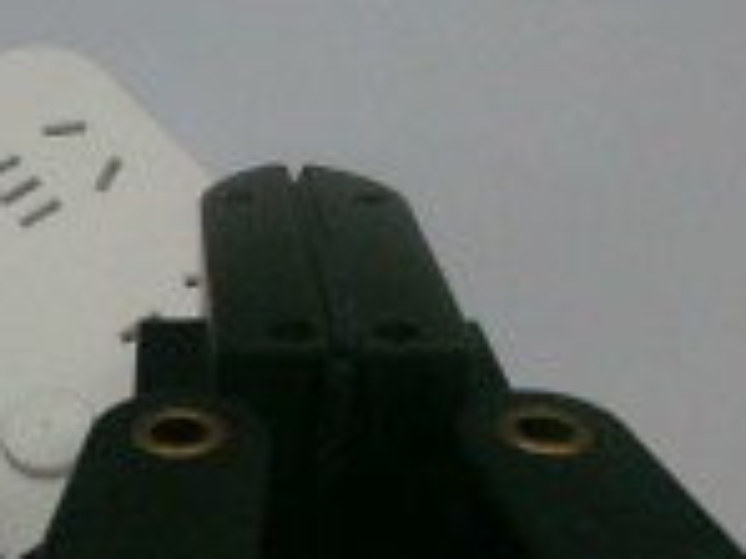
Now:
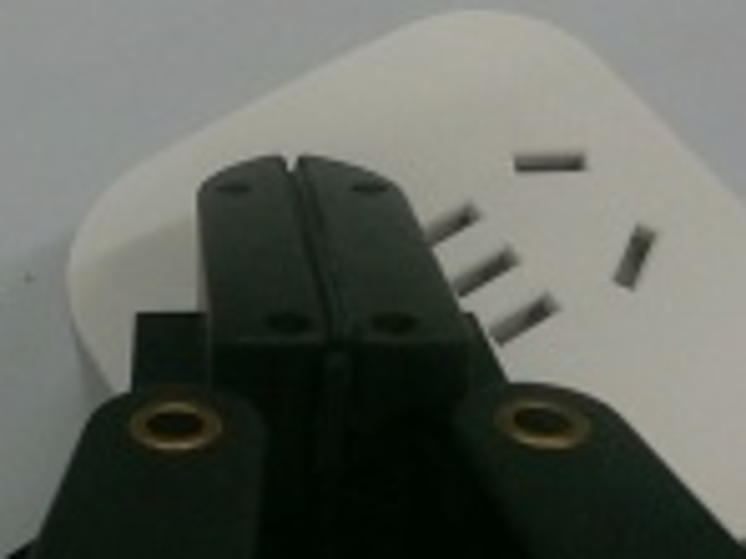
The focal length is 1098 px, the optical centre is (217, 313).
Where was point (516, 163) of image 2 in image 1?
[45, 130]
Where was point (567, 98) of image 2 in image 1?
[79, 96]
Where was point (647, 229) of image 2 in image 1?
[119, 163]
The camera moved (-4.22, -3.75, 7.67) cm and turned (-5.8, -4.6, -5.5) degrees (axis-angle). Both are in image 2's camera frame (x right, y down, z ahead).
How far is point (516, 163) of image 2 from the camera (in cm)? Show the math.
In image 1: (45, 130)
Lens distortion: small
With the camera's turn undone = (45, 130) rotated by (5.8, 4.6, 5.5) degrees = (155, 4)
Disparity in x = 155 - 516 = -361 px
Pixels from centre = 155 - 217 = -62 px
Depth = (focal length * move right - pixels from centre * move ahead) / disparity = (1098 * (-4.22) - (-62) * 7.67) / (-361) = (-4633.56 - (-475.54)) / (-361) = -4158.02 / (-361) = 11.5 cm
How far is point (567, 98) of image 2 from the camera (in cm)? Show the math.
In image 1: (79, 96)
Lens distortion: small
With the camera's turn undone = (79, 96) rotated by (5.8, 4.6, 5.5) degrees = (193, -29)
Disparity in x = 193 - 567 = -374 px
Pixels from centre = 193 - 217 = -24 px
Depth = (focal length * move right - pixels from centre * move ahead) / disparity = (1098 * (-4.22) - (-24) * 7.67) / (-374) = (-4633.56 - (-184.08)) / (-374) = -4449.48 / (-374) = 11.9 cm
